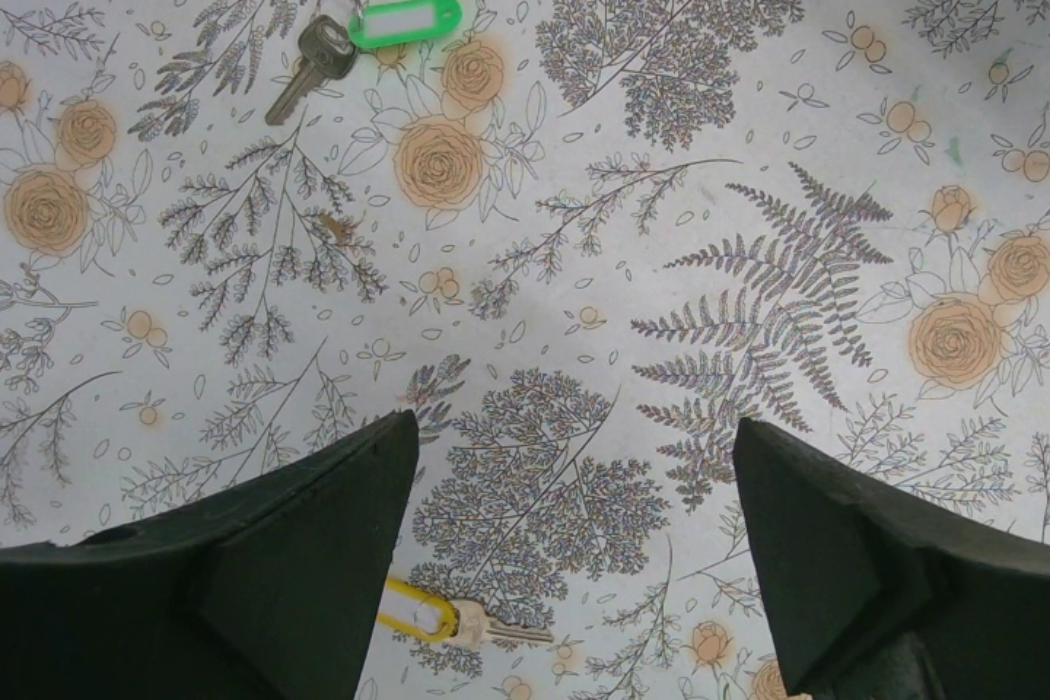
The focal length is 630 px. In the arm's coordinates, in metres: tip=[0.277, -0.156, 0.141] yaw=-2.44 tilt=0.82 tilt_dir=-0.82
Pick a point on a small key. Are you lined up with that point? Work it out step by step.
Small key: at (480, 627)
Where the gripper would land if it went straight down: (588, 382)
Gap right in the image ≈ -0.050 m
Gap up in the image ≈ -0.117 m
Image right, in the arm's axes = (cos(yaw), sin(yaw)) = (cos(-2.44), sin(-2.44)) = (-0.764, -0.645)
Image up, in the arm's axes = (-sin(yaw), cos(yaw)) = (0.645, -0.764)
Move = gap right × image right + gap up × image up = -0.050 × (-0.764, -0.645) + (-0.117) × (0.645, -0.764) = (-0.037, 0.122) m
New position = tip + move = (0.277, -0.156) + (-0.037, 0.122) = (0.240, -0.034) m
Distance to move = √((-0.037)² + 0.122²) = 0.127 m
Lined up (within 0.02 m)? 0.127 ≥ 0.02, so no
